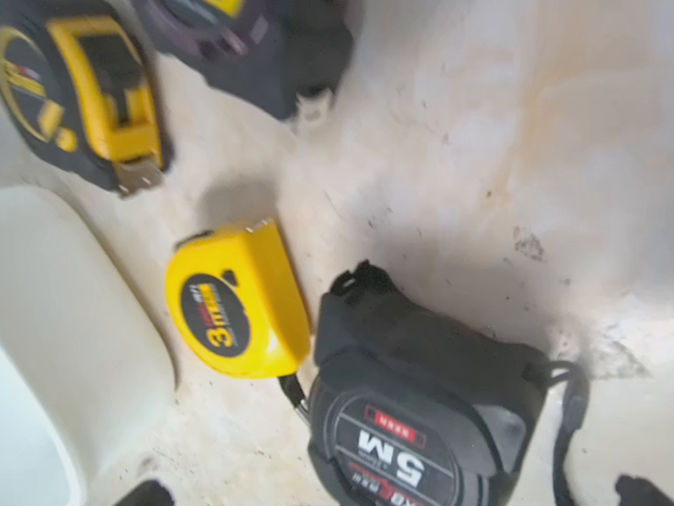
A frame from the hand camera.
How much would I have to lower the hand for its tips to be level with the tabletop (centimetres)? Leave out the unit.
6.5
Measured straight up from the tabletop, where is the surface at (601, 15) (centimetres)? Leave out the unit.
0.0
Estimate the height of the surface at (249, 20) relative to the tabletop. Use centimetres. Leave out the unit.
3.3
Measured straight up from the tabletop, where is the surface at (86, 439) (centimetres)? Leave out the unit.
5.6
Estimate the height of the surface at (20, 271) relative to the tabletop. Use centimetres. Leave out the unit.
4.3
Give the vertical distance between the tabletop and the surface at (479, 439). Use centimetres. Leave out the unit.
3.7
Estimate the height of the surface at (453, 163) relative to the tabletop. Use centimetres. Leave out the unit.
0.0
